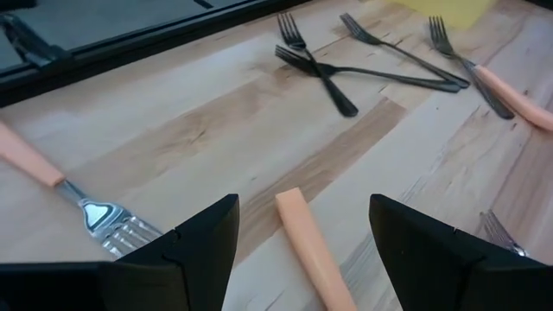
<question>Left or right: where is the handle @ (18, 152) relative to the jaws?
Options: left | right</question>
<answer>left</answer>
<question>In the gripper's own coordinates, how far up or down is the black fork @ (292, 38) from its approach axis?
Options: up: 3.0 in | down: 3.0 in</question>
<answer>up: 3.0 in</answer>
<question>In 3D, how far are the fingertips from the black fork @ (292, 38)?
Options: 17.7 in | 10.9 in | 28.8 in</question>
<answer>10.9 in</answer>
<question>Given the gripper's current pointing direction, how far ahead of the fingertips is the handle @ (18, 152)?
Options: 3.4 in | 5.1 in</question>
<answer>3.4 in</answer>
